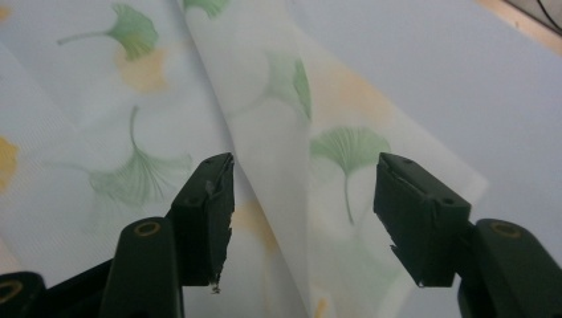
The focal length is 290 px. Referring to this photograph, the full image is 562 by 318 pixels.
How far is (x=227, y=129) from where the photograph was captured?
0.595 ft

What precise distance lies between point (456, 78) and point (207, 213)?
0.23 metres

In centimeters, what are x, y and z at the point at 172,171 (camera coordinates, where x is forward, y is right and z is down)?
(16.7, -6.2, 0.7)

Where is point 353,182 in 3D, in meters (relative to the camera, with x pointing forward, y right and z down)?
(0.179, 0.046, 0.014)

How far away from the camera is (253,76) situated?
0.20m

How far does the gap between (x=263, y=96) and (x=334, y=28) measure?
0.09m

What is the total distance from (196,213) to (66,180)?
0.432 ft

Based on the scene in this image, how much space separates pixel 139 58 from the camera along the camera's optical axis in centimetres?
19.3

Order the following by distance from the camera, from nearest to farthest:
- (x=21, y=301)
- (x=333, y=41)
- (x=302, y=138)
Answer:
(x=21, y=301)
(x=302, y=138)
(x=333, y=41)

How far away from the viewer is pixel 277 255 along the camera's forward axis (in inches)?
6.20

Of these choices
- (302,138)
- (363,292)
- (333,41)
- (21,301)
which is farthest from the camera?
(333,41)

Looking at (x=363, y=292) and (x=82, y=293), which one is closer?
(x=82, y=293)

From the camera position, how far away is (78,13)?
0.20 m

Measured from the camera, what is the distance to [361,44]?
22.2 centimetres

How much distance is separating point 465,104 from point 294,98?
0.13 metres

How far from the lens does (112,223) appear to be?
0.15m

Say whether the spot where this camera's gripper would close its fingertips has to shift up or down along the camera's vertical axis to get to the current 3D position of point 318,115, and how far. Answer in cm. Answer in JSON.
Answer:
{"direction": "up", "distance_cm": 3.8}

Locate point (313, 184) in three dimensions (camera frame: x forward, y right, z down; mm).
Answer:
(175, 20, 15)

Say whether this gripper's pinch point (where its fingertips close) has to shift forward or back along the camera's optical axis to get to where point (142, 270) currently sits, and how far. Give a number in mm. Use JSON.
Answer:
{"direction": "back", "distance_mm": 57}

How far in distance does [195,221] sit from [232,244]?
9.2 centimetres

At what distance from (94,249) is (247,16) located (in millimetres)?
183

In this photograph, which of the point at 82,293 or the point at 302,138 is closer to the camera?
the point at 82,293

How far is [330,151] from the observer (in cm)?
18.5

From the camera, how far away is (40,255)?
0.14 m

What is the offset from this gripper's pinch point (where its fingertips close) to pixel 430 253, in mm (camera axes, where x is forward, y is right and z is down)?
(-44, 27, 14)

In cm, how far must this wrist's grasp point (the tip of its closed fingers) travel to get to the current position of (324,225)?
6.4

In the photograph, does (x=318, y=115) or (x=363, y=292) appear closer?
(x=363, y=292)
